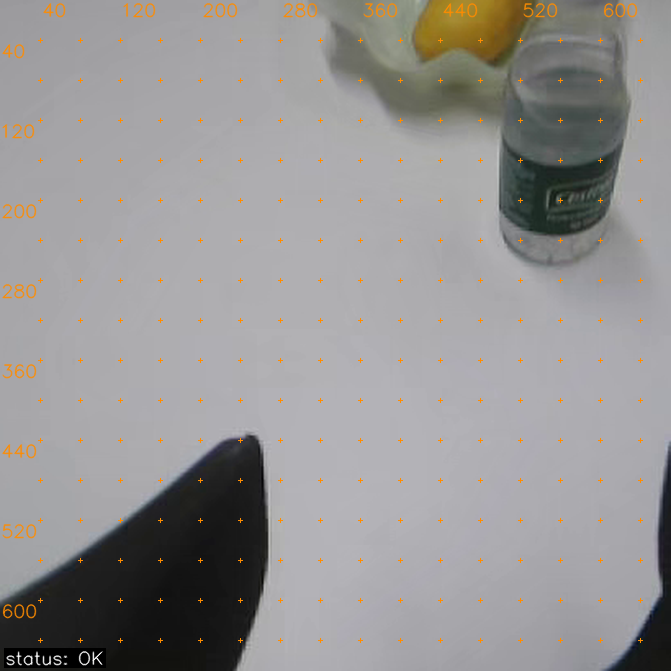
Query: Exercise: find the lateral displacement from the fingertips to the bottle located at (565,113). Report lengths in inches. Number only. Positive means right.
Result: 2.0
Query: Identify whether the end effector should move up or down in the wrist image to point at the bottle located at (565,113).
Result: up
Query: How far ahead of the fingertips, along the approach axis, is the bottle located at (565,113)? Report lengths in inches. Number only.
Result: 10.1
